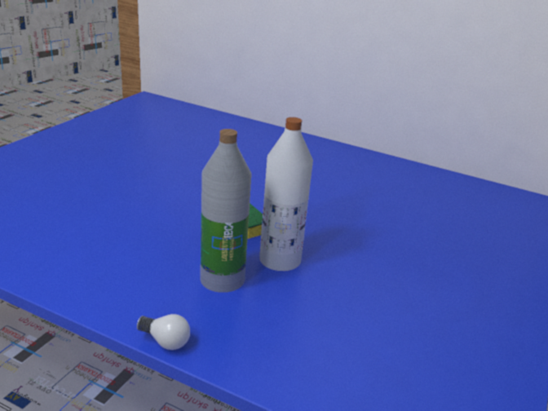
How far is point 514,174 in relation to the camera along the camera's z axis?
1.60m

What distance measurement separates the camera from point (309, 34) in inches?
67.07

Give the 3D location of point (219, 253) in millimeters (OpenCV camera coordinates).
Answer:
(-100, 88, 1057)

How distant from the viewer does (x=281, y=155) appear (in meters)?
1.07

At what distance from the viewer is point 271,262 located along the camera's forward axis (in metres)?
1.17

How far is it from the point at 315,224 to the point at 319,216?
41mm

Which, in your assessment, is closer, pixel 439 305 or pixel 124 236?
pixel 439 305

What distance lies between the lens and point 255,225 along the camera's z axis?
4.148 ft

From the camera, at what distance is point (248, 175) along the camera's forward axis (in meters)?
1.01

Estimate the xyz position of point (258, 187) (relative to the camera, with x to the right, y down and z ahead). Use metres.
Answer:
(-0.039, -0.047, 1.492)

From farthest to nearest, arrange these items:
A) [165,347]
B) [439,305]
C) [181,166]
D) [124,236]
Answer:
[181,166]
[124,236]
[439,305]
[165,347]

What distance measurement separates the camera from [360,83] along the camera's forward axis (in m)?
1.69

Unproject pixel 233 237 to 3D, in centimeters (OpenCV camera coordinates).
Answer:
(-7.3, 5.8, 104.6)

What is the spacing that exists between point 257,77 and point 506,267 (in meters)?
0.98

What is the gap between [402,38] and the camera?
158.6cm

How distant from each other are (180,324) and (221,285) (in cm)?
17.0

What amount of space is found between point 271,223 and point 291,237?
1.91 inches

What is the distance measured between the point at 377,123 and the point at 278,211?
72.7 centimetres

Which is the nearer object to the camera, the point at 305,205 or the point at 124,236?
the point at 305,205

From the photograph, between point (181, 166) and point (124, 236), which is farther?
point (181, 166)

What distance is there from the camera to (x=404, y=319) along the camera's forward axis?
1.07m

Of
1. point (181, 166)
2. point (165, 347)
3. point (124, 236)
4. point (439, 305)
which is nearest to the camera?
point (165, 347)

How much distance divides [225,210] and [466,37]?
895mm
